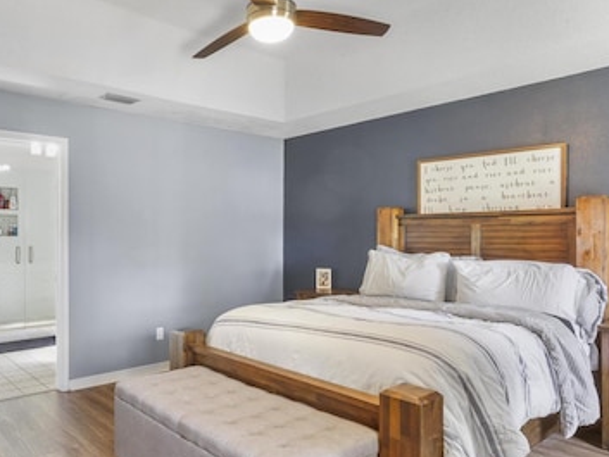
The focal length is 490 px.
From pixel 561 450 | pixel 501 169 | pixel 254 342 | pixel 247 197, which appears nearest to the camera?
pixel 254 342

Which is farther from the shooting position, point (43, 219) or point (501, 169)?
point (43, 219)

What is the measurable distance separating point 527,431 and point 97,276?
125 inches

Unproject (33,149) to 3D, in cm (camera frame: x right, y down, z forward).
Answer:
(-227, -66, 383)

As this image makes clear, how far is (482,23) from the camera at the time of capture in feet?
11.2

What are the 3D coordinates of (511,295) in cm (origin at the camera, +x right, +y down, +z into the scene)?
(126, 42, 335)

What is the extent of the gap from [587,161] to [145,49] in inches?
126

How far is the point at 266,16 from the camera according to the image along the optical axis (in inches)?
95.7

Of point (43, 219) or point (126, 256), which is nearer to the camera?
point (126, 256)

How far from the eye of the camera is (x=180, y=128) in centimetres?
455

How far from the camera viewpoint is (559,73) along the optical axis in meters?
3.75

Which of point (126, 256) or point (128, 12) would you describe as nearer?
point (128, 12)

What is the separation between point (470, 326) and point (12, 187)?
565 cm

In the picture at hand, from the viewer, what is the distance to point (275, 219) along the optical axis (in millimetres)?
5541

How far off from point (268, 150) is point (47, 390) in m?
3.23

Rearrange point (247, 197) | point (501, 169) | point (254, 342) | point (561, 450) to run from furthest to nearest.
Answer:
point (247, 197) > point (501, 169) > point (561, 450) > point (254, 342)

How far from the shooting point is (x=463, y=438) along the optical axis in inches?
78.2

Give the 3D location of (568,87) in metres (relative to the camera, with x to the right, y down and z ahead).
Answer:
(1.80, -0.99, 3.79)

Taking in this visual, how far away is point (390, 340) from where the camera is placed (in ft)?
7.79

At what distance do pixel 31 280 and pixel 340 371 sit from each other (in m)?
5.16

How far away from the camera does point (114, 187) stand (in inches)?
160

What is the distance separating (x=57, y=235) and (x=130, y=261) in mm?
669

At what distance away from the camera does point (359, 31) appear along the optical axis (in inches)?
110
